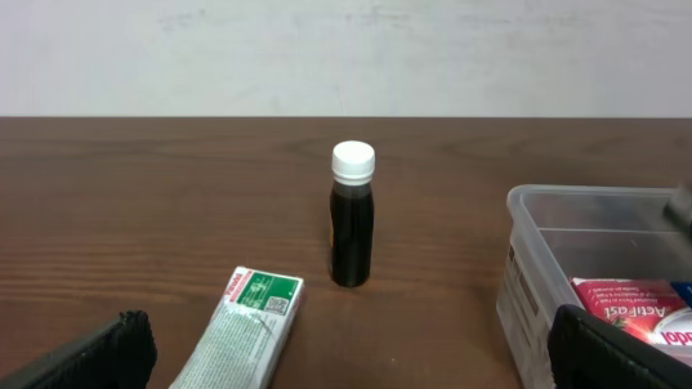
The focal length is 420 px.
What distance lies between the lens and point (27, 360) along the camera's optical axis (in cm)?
27.5

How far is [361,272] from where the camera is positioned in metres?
0.334

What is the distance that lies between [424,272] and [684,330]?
0.568ft

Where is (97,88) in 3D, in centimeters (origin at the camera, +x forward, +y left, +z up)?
(57.7, 34.9, 14.9)

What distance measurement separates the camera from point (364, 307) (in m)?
0.323

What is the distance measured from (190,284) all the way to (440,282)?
20.2 cm

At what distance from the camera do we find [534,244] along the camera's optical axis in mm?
242

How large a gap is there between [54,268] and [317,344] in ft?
0.761

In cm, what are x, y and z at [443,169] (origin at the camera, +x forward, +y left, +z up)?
(50.2, -11.7, 3.0)

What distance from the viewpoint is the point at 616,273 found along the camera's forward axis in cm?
31.5

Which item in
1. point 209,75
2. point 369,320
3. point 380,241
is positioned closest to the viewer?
point 369,320

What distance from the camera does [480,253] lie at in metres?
0.379

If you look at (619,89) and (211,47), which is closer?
(211,47)

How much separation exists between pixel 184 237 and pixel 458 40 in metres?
0.432

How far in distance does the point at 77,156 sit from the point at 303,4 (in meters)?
0.338

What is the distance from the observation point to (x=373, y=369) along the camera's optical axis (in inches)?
10.98

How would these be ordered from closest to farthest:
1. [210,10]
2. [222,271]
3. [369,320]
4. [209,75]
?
[369,320] → [222,271] → [210,10] → [209,75]

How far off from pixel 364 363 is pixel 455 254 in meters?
0.140

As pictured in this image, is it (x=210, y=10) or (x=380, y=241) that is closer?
(x=380, y=241)

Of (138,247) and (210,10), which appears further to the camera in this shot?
(210,10)

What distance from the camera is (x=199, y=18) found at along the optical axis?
53.4 centimetres

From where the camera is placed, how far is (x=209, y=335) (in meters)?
0.257

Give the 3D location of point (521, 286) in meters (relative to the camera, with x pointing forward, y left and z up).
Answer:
(0.263, -0.110, -0.058)
